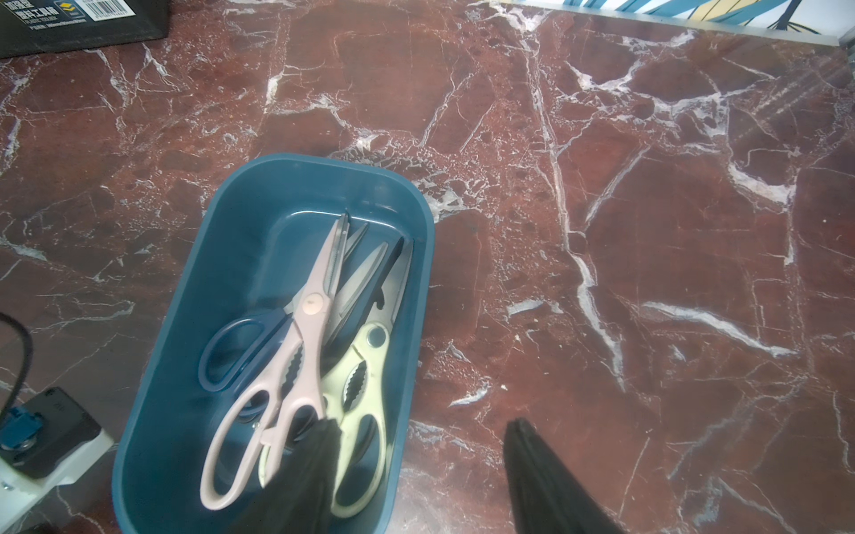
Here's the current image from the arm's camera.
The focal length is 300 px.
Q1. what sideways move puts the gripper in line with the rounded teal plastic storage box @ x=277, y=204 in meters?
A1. left 0.13

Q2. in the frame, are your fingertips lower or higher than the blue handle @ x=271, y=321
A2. lower

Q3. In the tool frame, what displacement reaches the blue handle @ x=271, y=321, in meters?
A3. left 0.12, then down 0.06, then forward 0.13

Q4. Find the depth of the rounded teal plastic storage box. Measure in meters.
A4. 0.27

